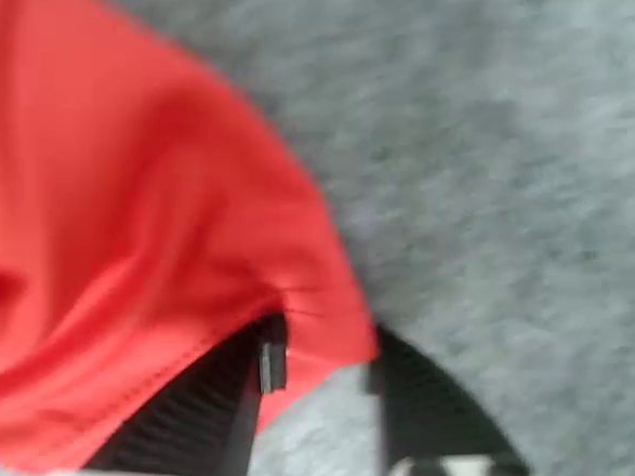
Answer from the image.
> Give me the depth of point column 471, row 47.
3.8 in from the camera.
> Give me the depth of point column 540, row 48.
3.8 in from the camera.
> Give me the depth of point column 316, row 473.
5.5 in from the camera.
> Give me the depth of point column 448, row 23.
3.7 in from the camera.
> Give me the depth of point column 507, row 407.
5.1 in from the camera.
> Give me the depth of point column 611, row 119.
4.0 in from the camera.
